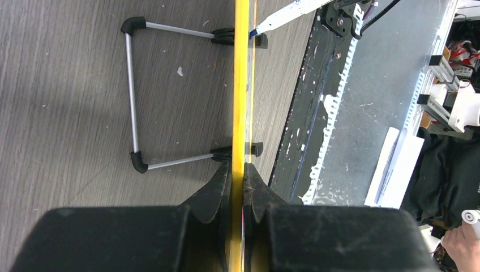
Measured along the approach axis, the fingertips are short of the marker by 6.4 cm.
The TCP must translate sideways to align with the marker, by 2.9 cm to the right.
